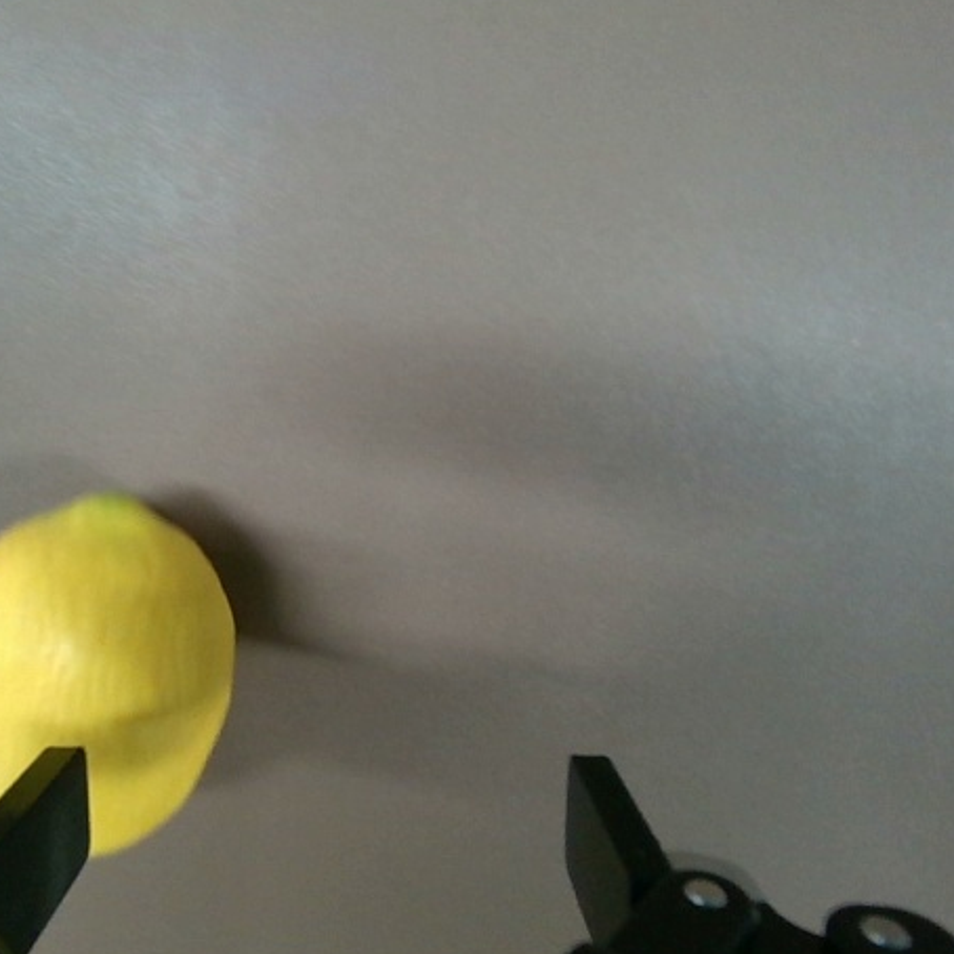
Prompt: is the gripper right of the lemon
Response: yes

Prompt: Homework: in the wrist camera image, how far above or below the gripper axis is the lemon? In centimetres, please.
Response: To line the gripper up with the lemon in its own frame, it must move 3.4 cm up.

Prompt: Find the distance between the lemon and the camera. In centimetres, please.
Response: The distance from the camera to the lemon is 16.6 cm.

